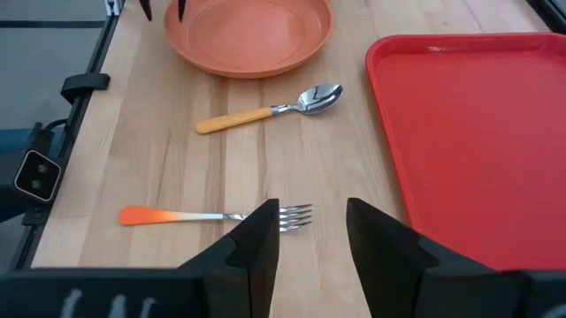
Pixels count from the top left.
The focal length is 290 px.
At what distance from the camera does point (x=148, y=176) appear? The camera is 0.326 m from point (x=148, y=176).
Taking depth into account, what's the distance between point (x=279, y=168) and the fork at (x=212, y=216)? Best guess: 0.090 m.
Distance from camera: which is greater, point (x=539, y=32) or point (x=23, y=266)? Point (x=539, y=32), by depth.
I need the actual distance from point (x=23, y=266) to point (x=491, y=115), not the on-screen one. Roughly 0.552 m in a straight line.
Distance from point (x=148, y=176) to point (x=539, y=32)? Estimated: 0.607 m.
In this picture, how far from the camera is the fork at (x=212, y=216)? Close to 0.300 m.
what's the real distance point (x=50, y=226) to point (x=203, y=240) Estimated: 0.162 m.
